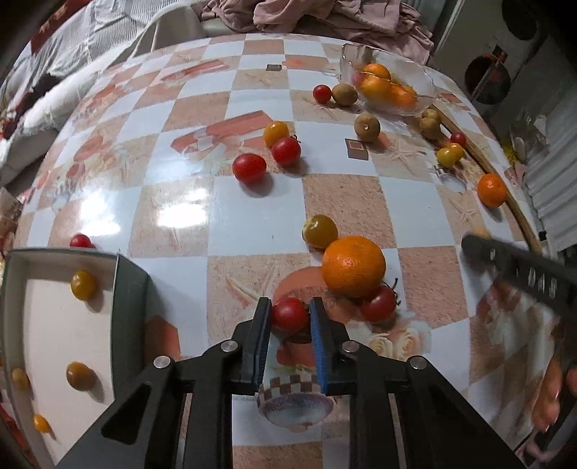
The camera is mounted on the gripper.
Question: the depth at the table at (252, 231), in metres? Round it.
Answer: 0.14 metres

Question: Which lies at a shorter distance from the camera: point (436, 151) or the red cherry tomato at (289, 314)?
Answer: the red cherry tomato at (289, 314)

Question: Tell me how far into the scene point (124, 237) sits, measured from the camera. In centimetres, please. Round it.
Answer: 13 centimetres

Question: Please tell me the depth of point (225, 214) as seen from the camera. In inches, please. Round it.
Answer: 6 inches

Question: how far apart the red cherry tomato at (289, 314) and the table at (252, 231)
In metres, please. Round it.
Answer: 0.06 metres

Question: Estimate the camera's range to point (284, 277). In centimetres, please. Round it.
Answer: 14 centimetres

